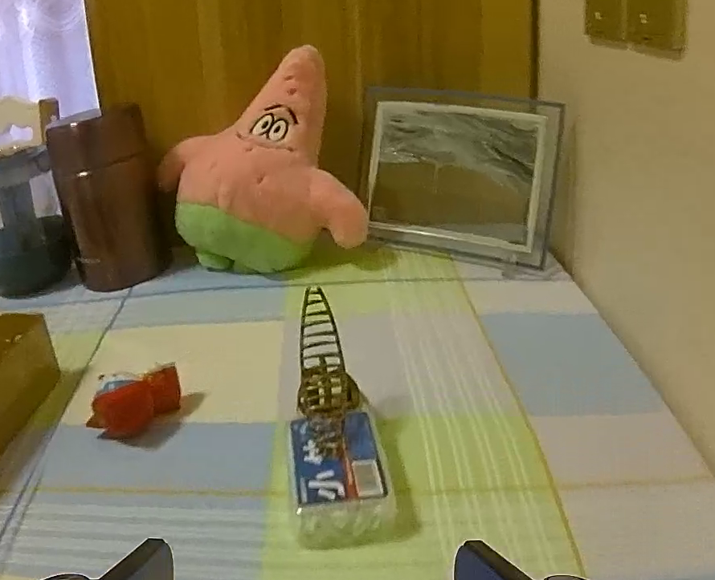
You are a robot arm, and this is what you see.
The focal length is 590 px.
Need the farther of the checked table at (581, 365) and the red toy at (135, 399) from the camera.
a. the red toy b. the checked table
b
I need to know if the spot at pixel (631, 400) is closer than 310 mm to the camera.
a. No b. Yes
a
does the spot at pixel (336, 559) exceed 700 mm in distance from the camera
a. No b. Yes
a
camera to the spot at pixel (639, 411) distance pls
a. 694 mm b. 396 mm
b
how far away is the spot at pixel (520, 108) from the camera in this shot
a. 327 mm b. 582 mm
b
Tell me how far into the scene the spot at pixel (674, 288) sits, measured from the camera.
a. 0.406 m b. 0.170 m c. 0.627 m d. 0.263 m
a
